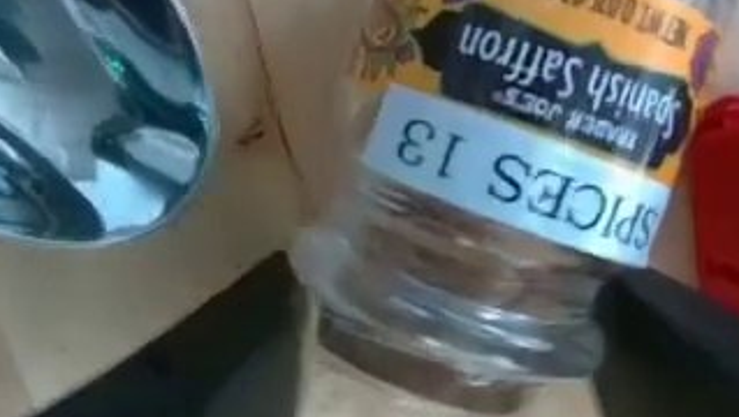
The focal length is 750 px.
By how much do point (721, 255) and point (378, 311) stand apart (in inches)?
2.44

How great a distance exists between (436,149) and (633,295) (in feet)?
0.098

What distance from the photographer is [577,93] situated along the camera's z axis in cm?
7.8

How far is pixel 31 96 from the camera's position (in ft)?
0.298

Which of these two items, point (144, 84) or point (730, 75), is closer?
point (144, 84)

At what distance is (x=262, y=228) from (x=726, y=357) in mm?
62

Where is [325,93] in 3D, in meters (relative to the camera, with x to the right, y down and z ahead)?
(-0.006, -0.016, 0.107)

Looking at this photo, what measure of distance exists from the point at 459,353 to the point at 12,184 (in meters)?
0.057

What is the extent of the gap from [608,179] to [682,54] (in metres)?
0.016

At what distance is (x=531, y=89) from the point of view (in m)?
0.078

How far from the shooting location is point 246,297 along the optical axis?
0.089m

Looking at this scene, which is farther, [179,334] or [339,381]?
[339,381]

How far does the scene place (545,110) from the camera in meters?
0.078

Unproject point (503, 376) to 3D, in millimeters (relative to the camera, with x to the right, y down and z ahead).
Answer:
(15, 18, 84)

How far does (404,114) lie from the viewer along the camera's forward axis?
8.2 cm

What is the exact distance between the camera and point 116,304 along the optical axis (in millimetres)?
107

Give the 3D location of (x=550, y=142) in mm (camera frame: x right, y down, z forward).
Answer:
(19, -7, 79)

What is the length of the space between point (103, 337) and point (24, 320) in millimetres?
11

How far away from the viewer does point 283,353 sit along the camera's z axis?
0.300ft

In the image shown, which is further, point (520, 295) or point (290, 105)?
point (290, 105)

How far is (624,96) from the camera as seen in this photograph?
0.260 feet
